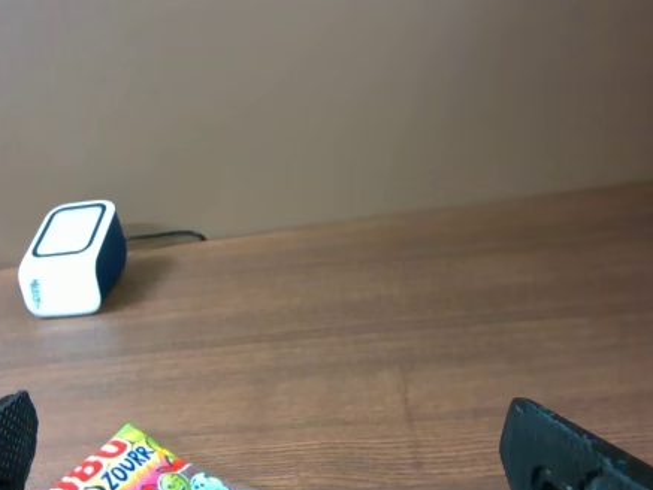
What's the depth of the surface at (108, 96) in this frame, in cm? It's 54.1 centimeters away.
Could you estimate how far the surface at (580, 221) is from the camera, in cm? I'd estimate 57.7 centimeters.
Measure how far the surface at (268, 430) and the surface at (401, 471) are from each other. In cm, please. They're about 9.2 centimeters apart.
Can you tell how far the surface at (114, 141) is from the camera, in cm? 56.5 centimeters, roughly.
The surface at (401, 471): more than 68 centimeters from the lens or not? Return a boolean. False
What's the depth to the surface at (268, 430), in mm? Estimated at 333 millimeters.
